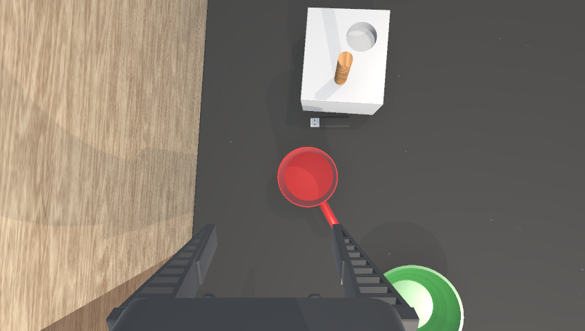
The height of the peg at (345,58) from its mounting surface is 6 cm.
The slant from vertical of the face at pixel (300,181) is 90 deg.
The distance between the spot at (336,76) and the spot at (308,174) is 14 cm.
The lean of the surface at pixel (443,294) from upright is 46 deg.
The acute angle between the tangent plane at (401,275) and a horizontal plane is 42 deg.
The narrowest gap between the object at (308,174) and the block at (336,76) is 6 cm.
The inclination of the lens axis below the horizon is 85 deg.
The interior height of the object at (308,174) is 6 cm.
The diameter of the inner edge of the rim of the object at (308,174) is 7 cm.
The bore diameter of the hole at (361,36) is 4 cm.
